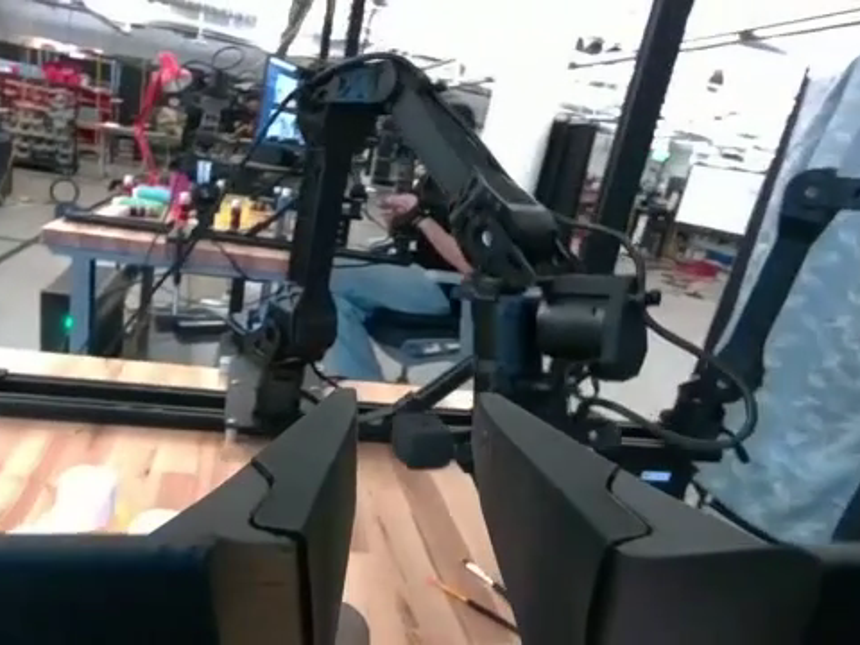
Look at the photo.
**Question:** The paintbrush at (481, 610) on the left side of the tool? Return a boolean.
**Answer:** false

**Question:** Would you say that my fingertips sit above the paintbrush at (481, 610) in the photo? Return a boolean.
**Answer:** True.

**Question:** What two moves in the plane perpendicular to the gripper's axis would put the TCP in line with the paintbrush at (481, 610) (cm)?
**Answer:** It's 8.5 cm right and 33.5 cm down in the gripper's frame.

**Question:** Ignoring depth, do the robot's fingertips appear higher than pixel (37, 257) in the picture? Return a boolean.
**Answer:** False.

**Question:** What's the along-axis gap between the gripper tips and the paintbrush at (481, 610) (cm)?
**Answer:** Around 28.0 cm to go.

